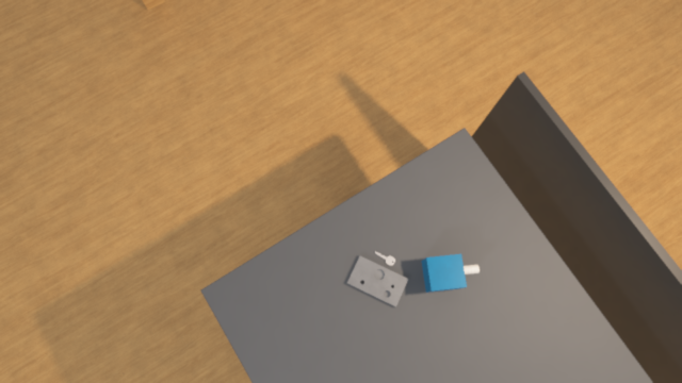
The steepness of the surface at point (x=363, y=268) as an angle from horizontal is 0°.
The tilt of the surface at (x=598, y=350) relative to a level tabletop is 0°.
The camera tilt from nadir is 14°.
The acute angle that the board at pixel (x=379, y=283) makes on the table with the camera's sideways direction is 26°.
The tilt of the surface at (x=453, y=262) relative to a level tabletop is 0°.
